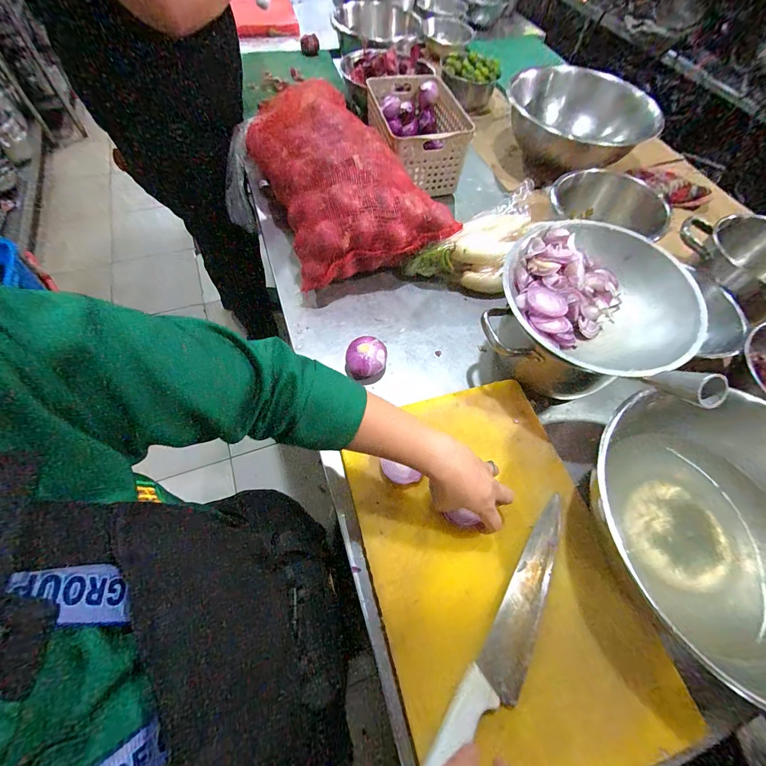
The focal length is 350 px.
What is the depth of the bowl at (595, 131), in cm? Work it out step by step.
Opposite edges: (511, 123), (664, 123)
Physical size ≈ 40.4 cm
Size in pixels = 664 - 511 = 153 px
Depth = focal length * physical size / size in pixels = 350 * 40.4 / 153 = 92.4 cm
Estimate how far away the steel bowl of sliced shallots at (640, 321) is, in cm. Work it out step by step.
Opposite edges: (508, 302), (707, 303)
Physical size ≈ 28.8 cm
Size in pixels = sqrt((707 - 508)^2 + (303 - 302)^2) = 199 px
Depth = focal length * physical size / size in pixels = 350 * 28.8 / 199 = 50.7 cm
